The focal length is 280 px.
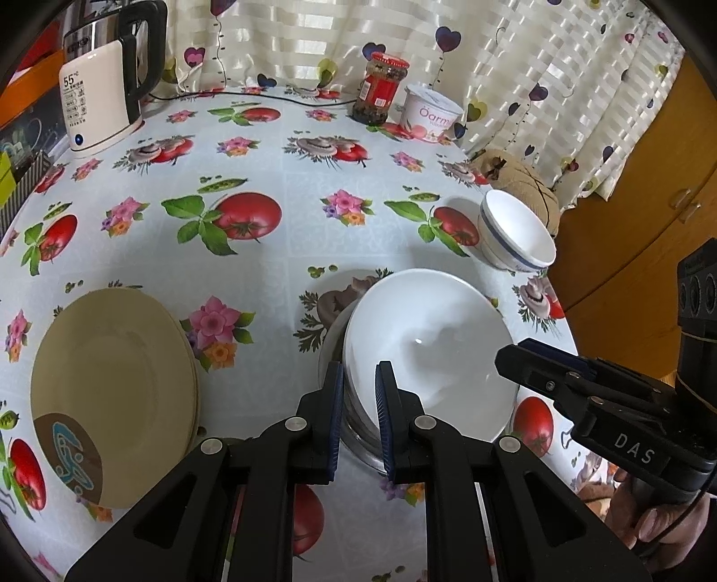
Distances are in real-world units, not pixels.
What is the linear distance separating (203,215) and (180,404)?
0.589 ft

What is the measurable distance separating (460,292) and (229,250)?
18.5 centimetres

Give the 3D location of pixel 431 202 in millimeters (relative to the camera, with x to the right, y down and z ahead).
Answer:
(97, -127, 331)

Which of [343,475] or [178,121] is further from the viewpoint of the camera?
[178,121]

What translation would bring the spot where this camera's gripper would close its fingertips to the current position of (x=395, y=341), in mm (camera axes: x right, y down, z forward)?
(24, -10, 34)

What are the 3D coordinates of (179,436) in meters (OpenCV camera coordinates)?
(-0.097, 0.075, 0.115)

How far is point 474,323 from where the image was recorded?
16.7cm

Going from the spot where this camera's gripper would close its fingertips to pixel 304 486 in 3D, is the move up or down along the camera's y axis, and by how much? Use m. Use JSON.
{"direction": "down", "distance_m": 0.086}

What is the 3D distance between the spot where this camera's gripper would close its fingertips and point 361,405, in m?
0.018

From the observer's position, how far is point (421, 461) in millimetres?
65

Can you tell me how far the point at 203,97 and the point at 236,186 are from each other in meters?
0.330

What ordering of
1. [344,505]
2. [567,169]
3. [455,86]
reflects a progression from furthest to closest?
[567,169]
[455,86]
[344,505]

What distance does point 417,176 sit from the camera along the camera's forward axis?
35.9 centimetres

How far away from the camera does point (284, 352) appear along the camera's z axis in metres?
0.189

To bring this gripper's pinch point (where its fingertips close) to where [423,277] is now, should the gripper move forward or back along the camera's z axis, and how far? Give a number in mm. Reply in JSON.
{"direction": "forward", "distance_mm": 31}

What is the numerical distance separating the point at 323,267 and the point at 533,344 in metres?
0.175

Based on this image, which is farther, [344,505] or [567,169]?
[567,169]

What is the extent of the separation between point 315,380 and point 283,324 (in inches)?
1.88

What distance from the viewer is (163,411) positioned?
0.121 m

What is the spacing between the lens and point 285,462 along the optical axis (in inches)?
2.40

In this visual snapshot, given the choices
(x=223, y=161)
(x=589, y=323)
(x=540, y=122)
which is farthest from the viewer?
(x=589, y=323)

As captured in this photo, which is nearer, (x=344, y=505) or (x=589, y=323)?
(x=344, y=505)

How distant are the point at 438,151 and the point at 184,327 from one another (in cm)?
48.0

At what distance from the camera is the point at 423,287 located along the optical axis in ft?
0.539

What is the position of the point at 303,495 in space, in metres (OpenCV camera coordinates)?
(-0.035, 0.127, 0.144)

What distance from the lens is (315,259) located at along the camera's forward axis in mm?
236

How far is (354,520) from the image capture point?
142 millimetres
